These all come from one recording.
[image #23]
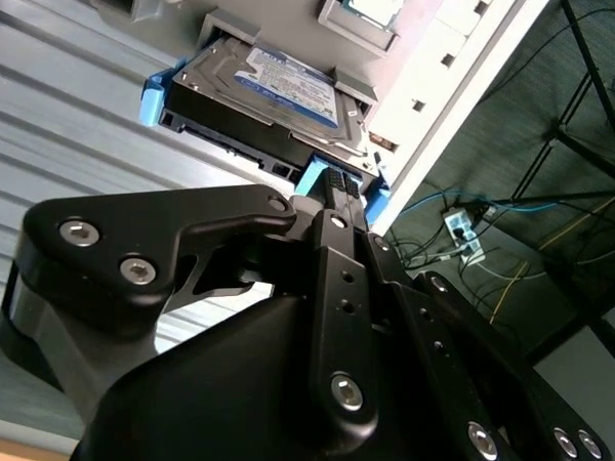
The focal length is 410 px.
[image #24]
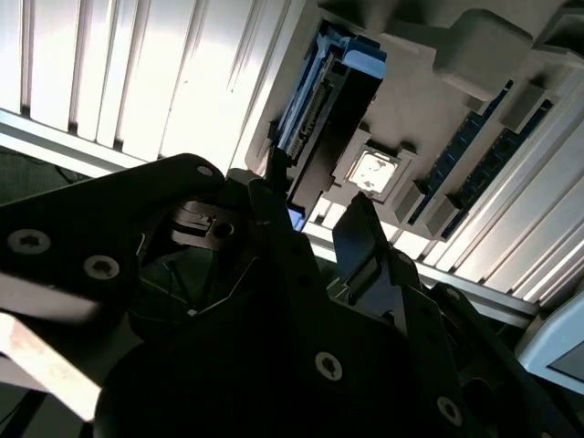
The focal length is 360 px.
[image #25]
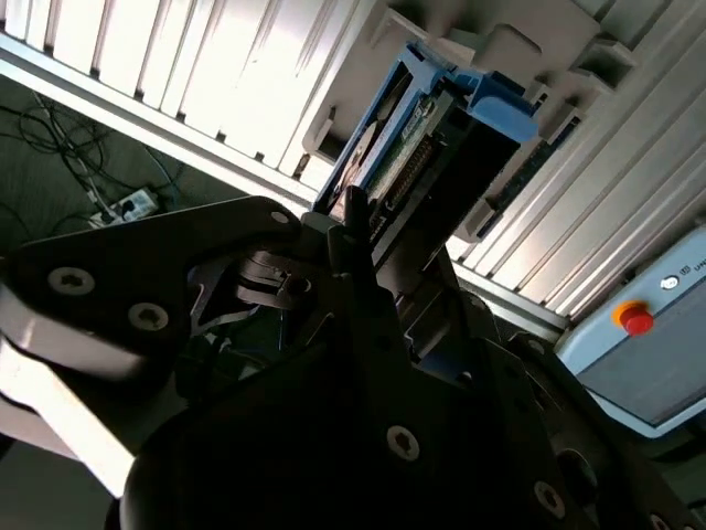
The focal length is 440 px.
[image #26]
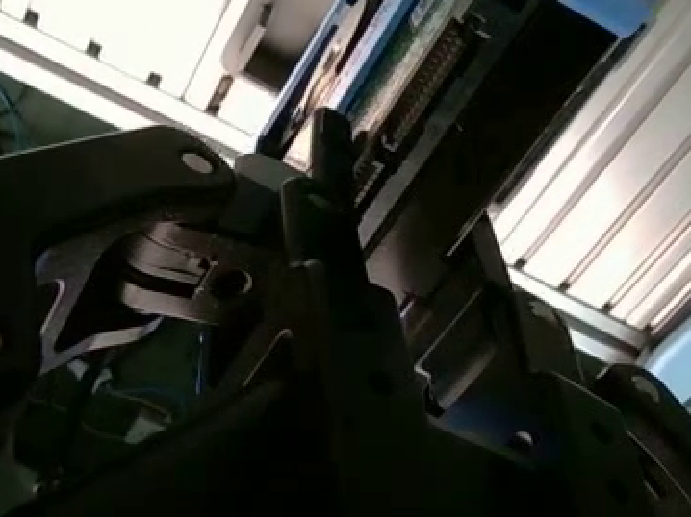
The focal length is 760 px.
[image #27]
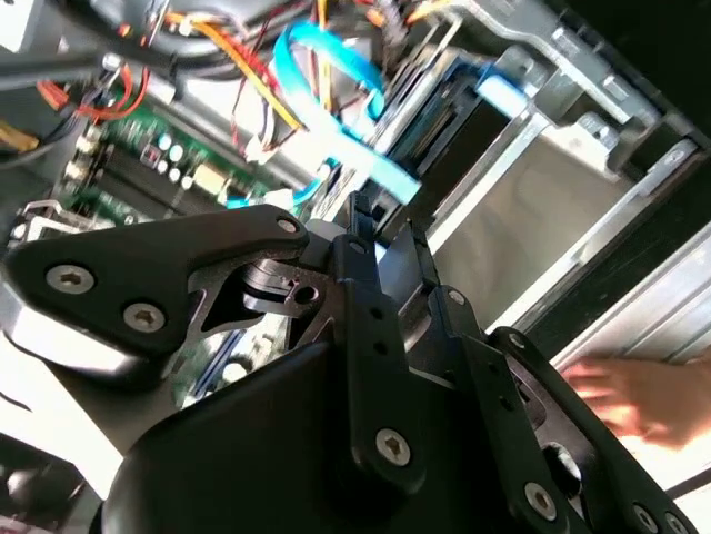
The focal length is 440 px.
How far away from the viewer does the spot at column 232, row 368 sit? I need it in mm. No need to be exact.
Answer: 381
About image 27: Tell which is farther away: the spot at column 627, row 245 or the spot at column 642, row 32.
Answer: spot at column 627, row 245
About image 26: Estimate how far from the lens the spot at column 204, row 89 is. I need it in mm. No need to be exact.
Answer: 472
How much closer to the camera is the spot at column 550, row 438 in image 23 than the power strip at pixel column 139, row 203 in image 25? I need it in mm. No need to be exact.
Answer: 1252
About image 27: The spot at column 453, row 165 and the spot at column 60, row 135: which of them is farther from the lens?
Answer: spot at column 60, row 135
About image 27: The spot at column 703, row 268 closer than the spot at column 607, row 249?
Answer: No.
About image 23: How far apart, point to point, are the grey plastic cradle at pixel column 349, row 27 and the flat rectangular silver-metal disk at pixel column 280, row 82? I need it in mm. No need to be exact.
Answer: 90
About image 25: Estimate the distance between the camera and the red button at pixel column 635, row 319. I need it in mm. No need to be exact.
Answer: 453
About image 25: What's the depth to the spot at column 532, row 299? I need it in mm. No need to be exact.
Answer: 505
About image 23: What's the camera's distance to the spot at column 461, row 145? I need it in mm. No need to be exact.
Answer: 1222
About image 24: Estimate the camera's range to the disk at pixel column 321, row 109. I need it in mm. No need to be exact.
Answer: 150
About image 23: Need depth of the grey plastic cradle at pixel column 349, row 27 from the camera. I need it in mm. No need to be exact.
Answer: 282
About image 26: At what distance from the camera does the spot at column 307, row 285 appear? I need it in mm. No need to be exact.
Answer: 96
